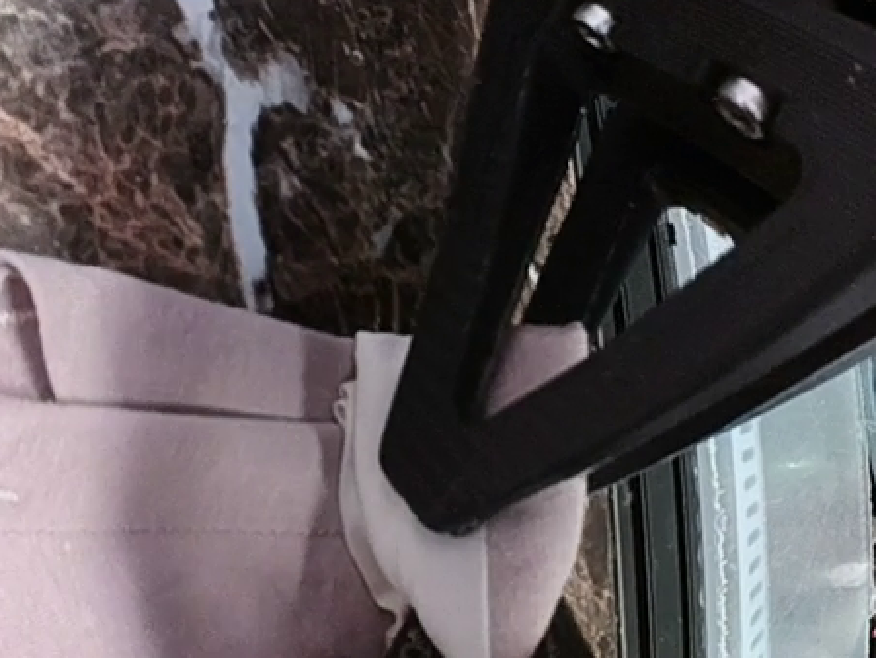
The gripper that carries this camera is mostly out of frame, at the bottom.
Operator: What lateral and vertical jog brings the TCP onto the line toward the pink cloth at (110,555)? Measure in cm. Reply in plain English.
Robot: 4.2 centimetres to the left and 3.3 centimetres up to line up with the pink cloth at (110,555).
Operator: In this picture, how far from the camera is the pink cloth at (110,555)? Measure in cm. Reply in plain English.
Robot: It's 6.2 centimetres away.
